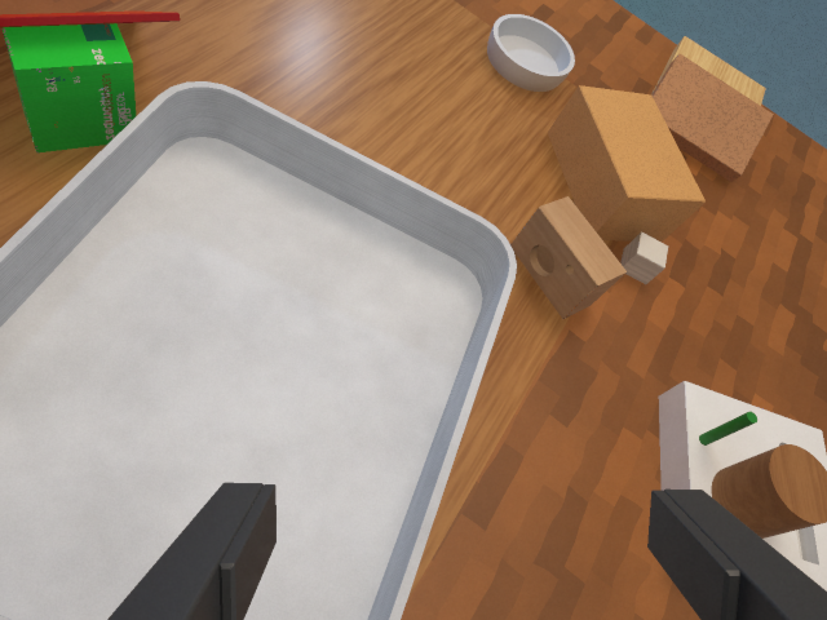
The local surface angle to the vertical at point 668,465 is 0°.
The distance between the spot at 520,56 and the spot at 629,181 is 188 millimeters.
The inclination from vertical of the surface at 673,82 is 71°.
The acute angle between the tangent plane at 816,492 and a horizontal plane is 0°.
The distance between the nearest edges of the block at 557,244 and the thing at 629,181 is 38 millimeters.
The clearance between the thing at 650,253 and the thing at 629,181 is 7 millimeters.
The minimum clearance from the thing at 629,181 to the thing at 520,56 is 45 millimeters.
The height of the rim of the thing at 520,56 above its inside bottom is 17 millimeters.
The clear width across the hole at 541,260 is 22 millimeters.
